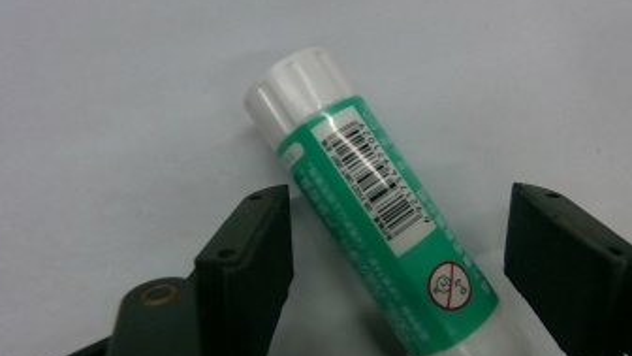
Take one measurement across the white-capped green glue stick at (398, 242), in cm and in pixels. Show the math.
True size ≈ 2.2 cm
Edges: (357, 270), (440, 215)
Size in the image = √((440 - 357)² + (270 - 215)²) = 100 px
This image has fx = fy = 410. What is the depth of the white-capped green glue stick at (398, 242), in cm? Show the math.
Depth = focal length × true size / size in the image = 410 × 2.2 / 100 = 9.0 cm
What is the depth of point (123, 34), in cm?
10.7
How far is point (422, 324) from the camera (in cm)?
8.5
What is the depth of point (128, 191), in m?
0.102
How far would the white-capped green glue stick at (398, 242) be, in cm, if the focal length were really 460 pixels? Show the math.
Depth = focal length × true size / size in the image = 460 × 2.2 / 100 = 10.1 cm
